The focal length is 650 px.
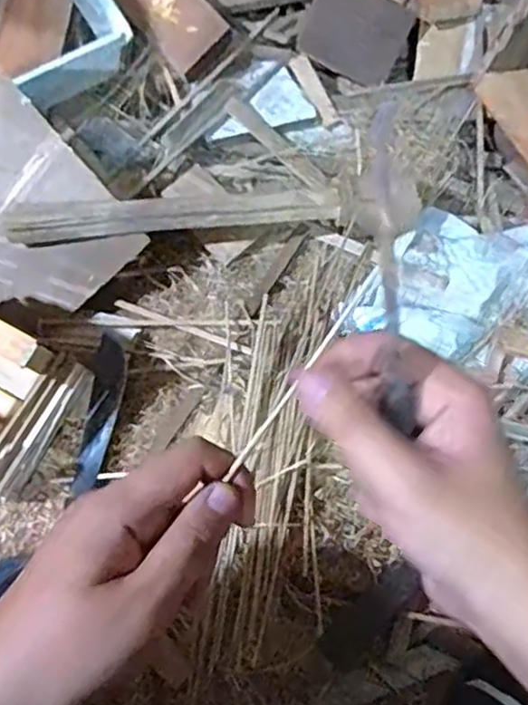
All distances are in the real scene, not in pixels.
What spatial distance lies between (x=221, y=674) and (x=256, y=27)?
100.7 centimetres

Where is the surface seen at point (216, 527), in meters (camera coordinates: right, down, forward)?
(-0.021, 0.076, 0.273)

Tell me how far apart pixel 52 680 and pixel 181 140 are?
972 mm

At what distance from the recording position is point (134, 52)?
3.635ft

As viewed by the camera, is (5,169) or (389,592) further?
(5,169)

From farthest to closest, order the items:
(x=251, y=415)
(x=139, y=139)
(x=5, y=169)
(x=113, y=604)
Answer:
(x=139, y=139)
(x=5, y=169)
(x=251, y=415)
(x=113, y=604)

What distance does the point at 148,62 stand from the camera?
3.647ft

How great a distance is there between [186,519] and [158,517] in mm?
12

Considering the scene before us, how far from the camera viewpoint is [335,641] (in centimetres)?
72.3

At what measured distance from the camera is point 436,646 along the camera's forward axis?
73.8 cm

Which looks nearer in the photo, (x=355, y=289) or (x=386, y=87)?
(x=355, y=289)

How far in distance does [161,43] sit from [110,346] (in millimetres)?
512

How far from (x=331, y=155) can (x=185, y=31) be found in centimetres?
29.6

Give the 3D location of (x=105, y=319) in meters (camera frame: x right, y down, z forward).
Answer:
(-0.228, -0.042, 0.970)

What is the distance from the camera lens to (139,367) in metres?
0.900

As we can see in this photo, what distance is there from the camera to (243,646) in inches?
28.63

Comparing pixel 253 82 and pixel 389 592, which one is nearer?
pixel 389 592

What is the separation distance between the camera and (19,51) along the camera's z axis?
1105 mm

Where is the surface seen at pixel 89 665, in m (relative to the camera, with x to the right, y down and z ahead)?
(-0.067, 0.121, 0.239)

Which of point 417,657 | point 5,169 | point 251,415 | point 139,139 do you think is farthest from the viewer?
point 139,139

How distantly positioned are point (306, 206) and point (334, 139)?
0.733ft

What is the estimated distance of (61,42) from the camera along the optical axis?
1.120 meters

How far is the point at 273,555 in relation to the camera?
715mm
